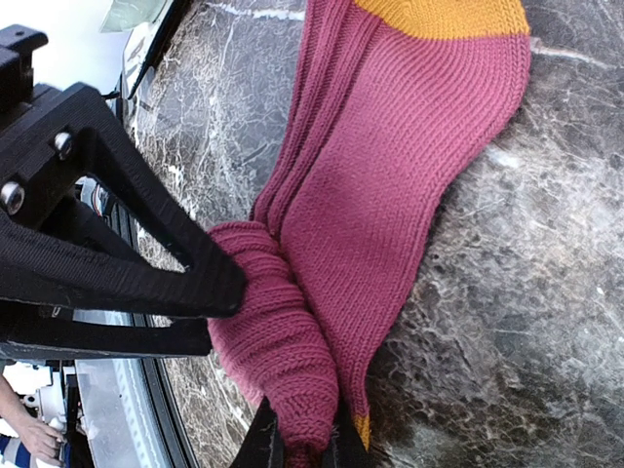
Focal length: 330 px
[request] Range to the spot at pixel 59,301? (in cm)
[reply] 6.0 cm
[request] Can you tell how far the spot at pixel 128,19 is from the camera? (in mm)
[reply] 300 mm
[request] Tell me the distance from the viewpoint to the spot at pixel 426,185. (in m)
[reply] 0.077 m
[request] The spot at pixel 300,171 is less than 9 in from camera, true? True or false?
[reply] True
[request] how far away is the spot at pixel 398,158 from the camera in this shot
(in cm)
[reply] 8.2 cm
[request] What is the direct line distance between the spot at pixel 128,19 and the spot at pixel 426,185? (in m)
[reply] 0.405 m
